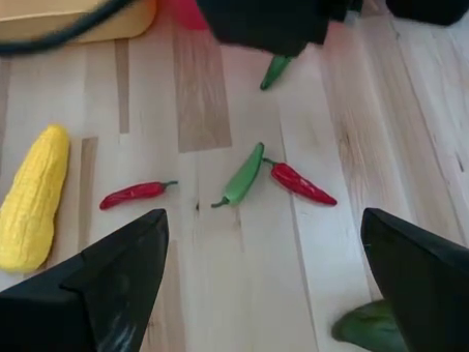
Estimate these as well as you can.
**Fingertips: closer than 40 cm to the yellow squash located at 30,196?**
yes

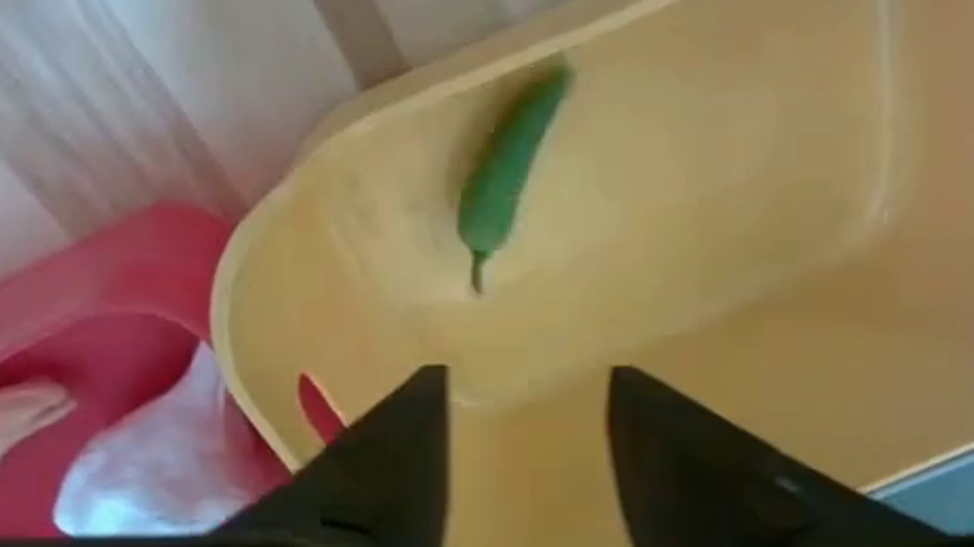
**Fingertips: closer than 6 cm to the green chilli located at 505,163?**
no

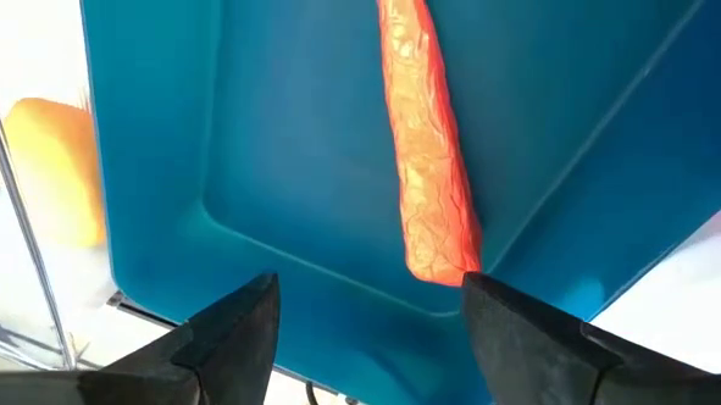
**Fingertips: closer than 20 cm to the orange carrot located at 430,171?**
yes

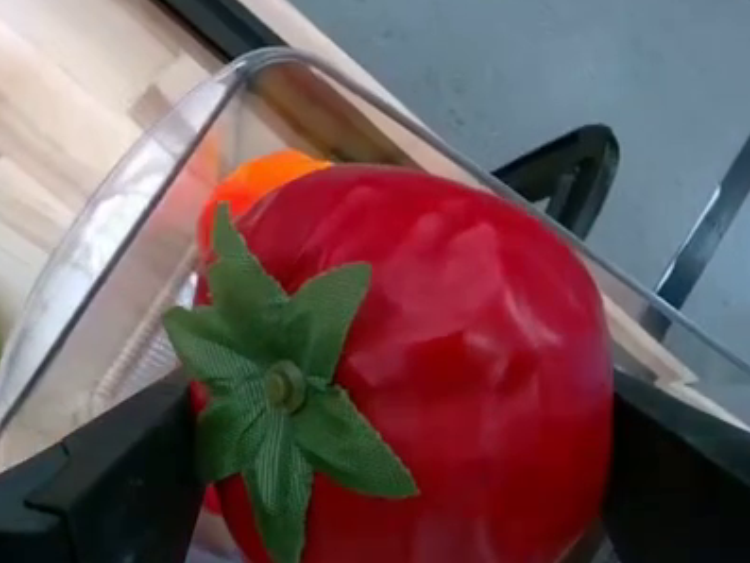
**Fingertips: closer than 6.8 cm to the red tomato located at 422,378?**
yes

